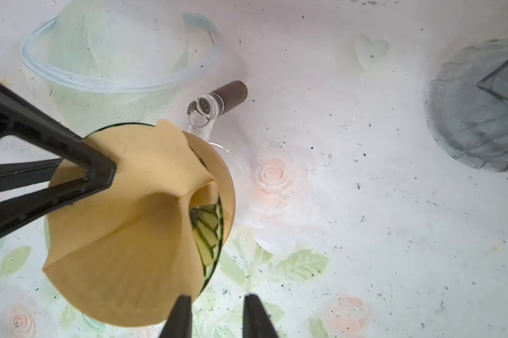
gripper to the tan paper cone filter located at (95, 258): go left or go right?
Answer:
left
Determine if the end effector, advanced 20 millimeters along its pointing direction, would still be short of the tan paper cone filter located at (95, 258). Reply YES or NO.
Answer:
YES
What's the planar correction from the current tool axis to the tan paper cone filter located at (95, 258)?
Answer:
left: 65 millimeters, then down: 30 millimeters
